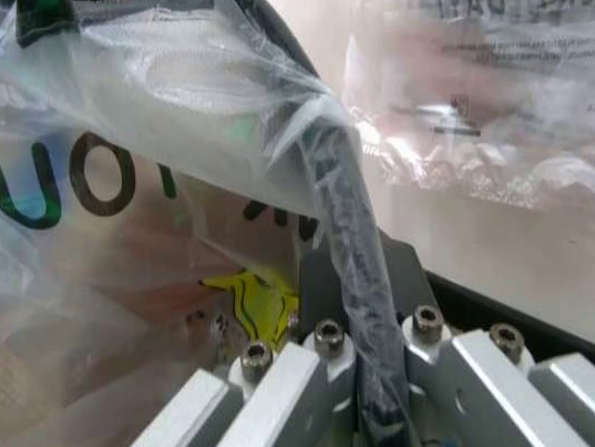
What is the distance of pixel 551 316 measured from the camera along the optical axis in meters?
0.377

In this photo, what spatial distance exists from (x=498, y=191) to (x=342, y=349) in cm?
25.1

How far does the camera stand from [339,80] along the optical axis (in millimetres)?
466

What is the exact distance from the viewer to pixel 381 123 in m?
0.355

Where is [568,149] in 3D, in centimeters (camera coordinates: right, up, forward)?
(19.4, 4.0, 24.9)

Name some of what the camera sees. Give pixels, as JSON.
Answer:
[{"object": "bag", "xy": [345, 221]}]

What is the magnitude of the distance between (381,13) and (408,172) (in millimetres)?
113

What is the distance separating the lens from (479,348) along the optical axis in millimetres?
75

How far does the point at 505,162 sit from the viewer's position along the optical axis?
282 mm

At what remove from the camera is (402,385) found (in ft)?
0.292

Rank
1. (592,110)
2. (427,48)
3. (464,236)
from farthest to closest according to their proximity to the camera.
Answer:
1. (464,236)
2. (427,48)
3. (592,110)

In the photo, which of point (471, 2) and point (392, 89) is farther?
point (392, 89)

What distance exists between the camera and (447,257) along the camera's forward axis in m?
0.446

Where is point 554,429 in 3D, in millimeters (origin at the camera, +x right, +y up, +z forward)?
(44, -26, 59)

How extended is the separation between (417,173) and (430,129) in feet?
0.103

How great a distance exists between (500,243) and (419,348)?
1.179 ft

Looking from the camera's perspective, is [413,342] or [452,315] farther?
[452,315]

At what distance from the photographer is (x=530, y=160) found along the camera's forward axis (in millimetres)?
270
